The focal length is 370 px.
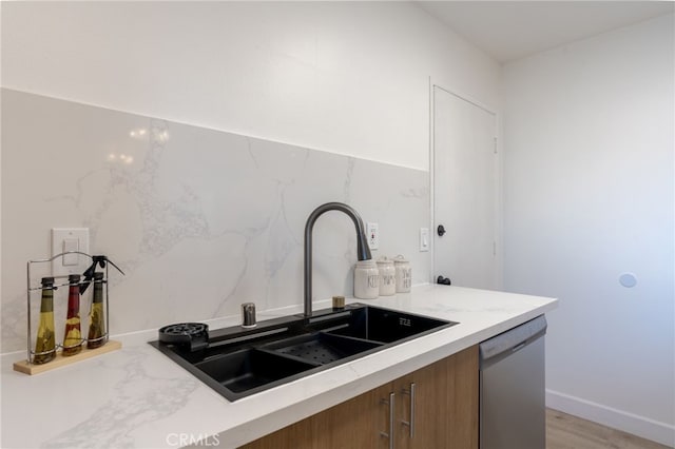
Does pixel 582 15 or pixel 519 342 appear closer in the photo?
pixel 519 342

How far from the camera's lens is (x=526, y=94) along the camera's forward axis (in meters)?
2.69

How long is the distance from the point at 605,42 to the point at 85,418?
3.11 meters

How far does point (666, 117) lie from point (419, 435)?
7.81 ft

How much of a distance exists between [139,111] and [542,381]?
5.75ft

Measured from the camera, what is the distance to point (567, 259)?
2.49m

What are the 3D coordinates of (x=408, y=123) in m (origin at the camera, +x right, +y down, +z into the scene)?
(0.38, -0.54, 1.97)

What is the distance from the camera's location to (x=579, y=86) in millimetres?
2451

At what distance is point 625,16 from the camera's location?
217 cm

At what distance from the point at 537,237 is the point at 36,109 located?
279 centimetres

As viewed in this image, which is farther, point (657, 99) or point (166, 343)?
point (657, 99)

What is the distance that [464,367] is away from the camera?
3.56 ft

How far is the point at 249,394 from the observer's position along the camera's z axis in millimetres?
649

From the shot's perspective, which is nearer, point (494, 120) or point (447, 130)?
point (447, 130)

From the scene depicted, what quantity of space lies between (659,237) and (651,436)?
45.6 inches

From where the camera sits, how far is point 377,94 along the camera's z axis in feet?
5.86

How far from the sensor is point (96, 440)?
51 centimetres

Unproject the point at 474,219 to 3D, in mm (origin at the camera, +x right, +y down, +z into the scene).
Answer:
(922, -32, 2490)

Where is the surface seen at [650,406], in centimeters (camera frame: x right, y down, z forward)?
(183, 107, 216)

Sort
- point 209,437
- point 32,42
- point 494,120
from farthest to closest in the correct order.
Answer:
1. point 494,120
2. point 32,42
3. point 209,437

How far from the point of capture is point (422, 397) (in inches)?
37.0

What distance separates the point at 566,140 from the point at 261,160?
2221 mm

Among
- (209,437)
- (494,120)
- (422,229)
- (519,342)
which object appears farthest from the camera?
(494,120)
